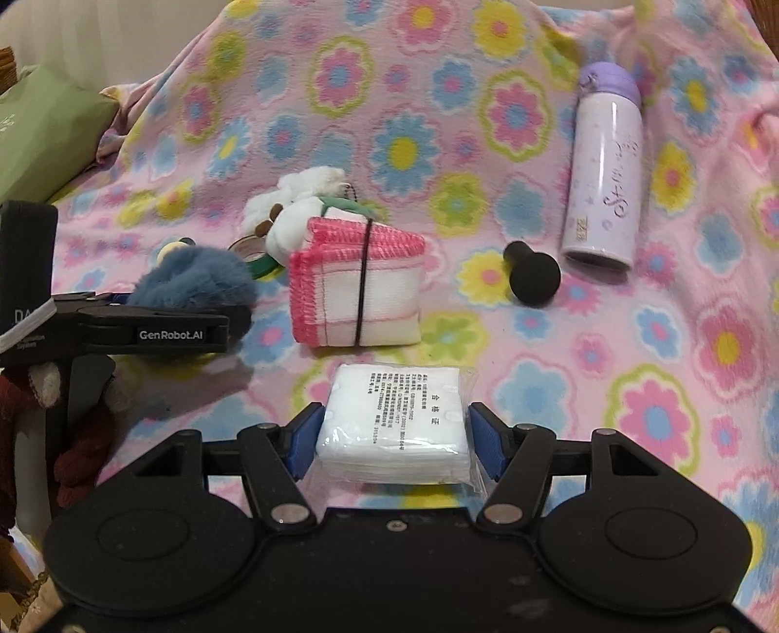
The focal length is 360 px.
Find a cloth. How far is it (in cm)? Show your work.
Pixel: (325, 271)
Edge pixels: (289, 280), (422, 280)
Size in pixels = 422 - 289 = 133 px
Real size: about 7.4 cm
Distance = focal length * real size / size in pixels = 360 * 7.4 / 133 = 20.0 cm
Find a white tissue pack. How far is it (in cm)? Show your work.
Pixel: (393, 425)
Edge pixels: (323, 422), (465, 426)
Size in pixels = sqrt((465 - 323)^2 + (426 - 422)^2) = 142 px
Real size: about 5.0 cm
Distance = focal length * real size / size in pixels = 360 * 5.0 / 142 = 12.7 cm
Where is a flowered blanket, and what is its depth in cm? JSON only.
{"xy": [442, 106], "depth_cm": 27.3}
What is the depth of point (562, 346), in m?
0.215
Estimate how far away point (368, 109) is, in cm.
28.7
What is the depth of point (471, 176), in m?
0.291
